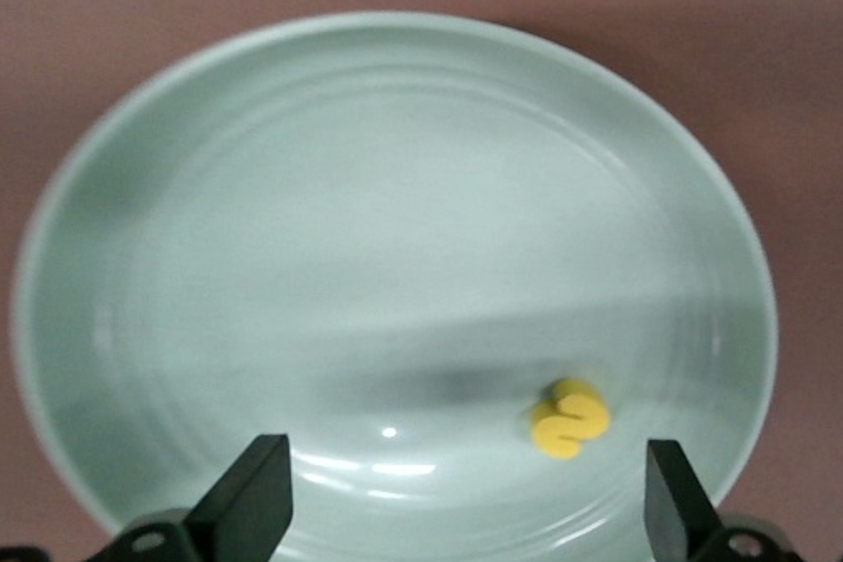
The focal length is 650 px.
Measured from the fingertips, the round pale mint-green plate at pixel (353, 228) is 0.069 m away.
